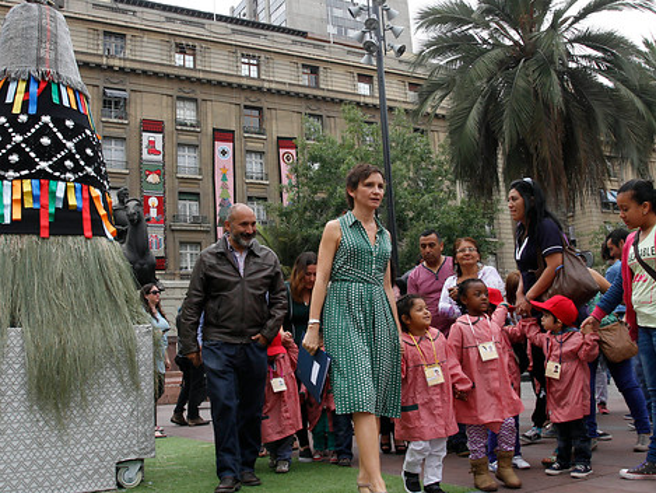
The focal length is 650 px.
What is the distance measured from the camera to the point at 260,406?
4916 millimetres

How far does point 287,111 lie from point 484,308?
36639 millimetres

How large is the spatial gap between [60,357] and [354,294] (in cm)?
194

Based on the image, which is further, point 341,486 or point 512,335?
point 512,335

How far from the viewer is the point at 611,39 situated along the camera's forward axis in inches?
595

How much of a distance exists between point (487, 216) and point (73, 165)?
2579 centimetres

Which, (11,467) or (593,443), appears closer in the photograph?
(11,467)

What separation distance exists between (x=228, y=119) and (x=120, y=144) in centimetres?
631

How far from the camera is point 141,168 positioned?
3486 cm

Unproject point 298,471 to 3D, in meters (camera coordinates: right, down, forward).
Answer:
(-0.23, 1.79, 5.25)

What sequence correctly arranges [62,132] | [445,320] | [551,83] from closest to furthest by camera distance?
[62,132] < [445,320] < [551,83]

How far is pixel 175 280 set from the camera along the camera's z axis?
3462 cm

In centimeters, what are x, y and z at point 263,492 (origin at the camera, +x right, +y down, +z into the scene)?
(-42, 163, 437)

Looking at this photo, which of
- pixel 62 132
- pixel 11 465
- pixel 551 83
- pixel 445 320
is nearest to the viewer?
pixel 11 465

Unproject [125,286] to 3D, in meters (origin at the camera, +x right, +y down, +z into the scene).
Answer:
(-1.45, 0.28, 4.73)

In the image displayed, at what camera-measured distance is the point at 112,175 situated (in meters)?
34.5

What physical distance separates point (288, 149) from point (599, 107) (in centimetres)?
2444

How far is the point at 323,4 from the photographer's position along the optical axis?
2461 inches

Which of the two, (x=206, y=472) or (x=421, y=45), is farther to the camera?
(x=421, y=45)

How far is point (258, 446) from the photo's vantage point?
16.0 feet

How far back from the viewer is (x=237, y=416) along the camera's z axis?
4788mm

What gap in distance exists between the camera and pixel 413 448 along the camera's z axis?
3.96 m

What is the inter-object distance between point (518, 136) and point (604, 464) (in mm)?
11674
